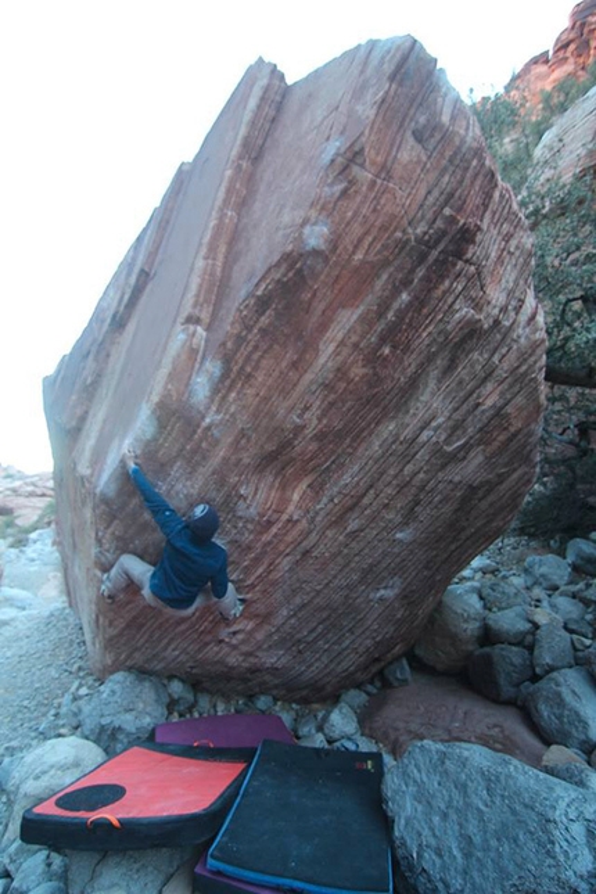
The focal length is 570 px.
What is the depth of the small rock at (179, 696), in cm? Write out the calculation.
Edge pixels: (179, 679), (180, 714)
True size ≈ 29.7 cm
Apparent size = √((180 - 179)² + (714 - 679)²) = 35 px
Depth = focal length × true size / apparent size = 570 × 29.7 / 35 = 483.7 cm
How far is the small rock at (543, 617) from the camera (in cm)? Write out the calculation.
Edge pixels: (529, 619), (558, 616)
True size ≈ 30.8 cm
Apparent size = √((558 - 529)² + (619 - 616)²) = 29 px
Depth = focal length × true size / apparent size = 570 × 30.8 / 29 = 605.4 cm
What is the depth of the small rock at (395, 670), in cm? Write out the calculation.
Edge pixels: (383, 678), (410, 668)
True size ≈ 29.4 cm
Apparent size = √((410 - 383)² + (678 - 668)²) = 29 px
Depth = focal length × true size / apparent size = 570 × 29.4 / 29 = 577.9 cm
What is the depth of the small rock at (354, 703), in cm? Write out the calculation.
Edge pixels: (345, 692), (365, 707)
True size ≈ 23.8 cm
Apparent size = √((365 - 345)² + (707 - 692)²) = 25 px
Depth = focal length × true size / apparent size = 570 × 23.8 / 25 = 542.6 cm
